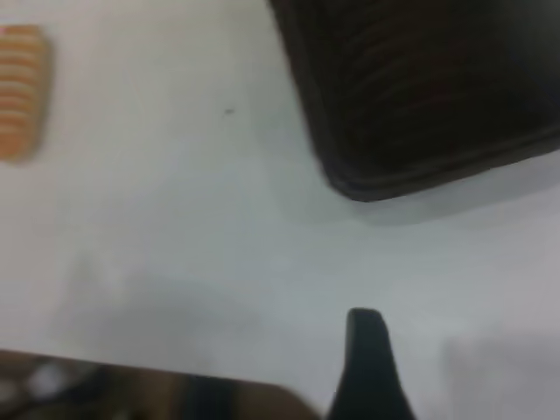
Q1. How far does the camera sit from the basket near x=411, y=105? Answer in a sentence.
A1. The picture puts the basket near x=411, y=105 at a depth of 44.1cm.

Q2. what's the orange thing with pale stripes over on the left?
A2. looks like a piece of salmon sushi or a toy of it

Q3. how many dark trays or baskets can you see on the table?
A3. there's just one.

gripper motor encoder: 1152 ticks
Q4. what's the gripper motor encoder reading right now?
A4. 1152 ticks

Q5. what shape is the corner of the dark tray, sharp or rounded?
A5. rounded

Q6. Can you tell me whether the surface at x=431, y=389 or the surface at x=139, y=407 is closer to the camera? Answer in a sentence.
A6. Of the surface at x=139, y=407 and the surface at x=431, y=389, the one nearer the lens is the surface at x=431, y=389.

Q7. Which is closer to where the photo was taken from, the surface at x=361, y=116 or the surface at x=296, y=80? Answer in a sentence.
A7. Comparing how far the surface at x=361, y=116 and the surface at x=296, y=80 are from the camera, the nearer is the surface at x=296, y=80.

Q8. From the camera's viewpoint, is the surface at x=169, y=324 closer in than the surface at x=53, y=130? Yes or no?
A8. Yes.

